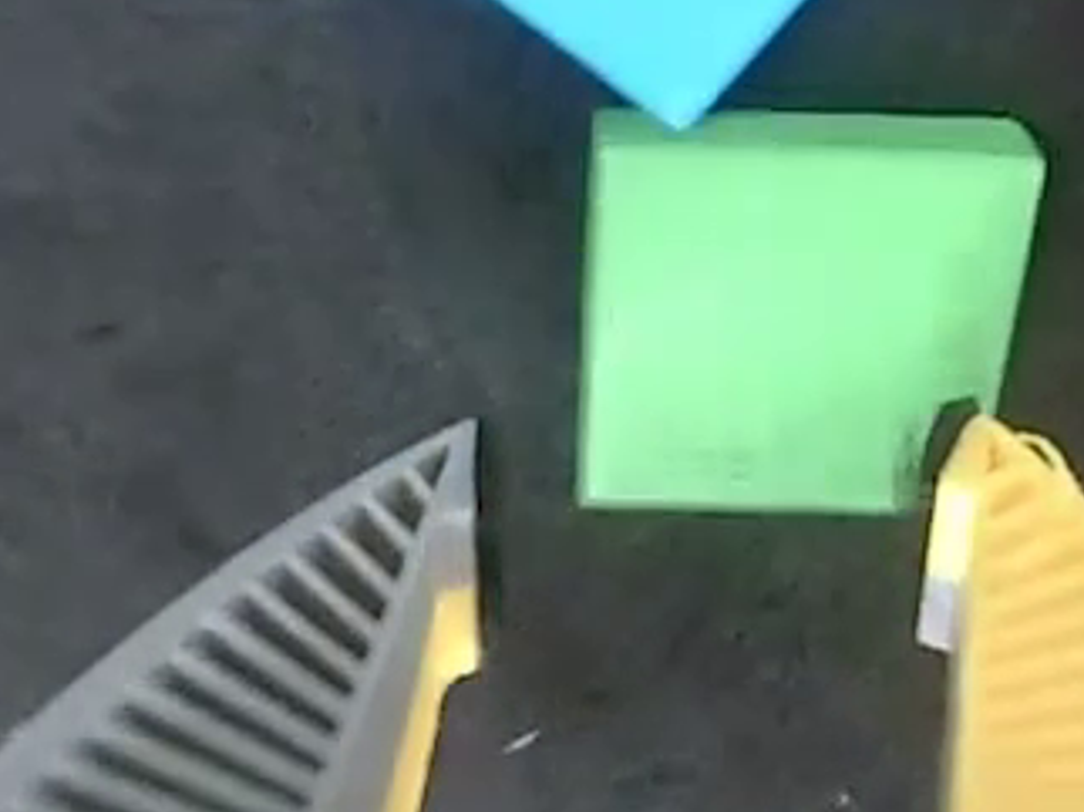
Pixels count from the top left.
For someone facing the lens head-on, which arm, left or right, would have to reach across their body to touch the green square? right
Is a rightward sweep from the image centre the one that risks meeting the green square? yes
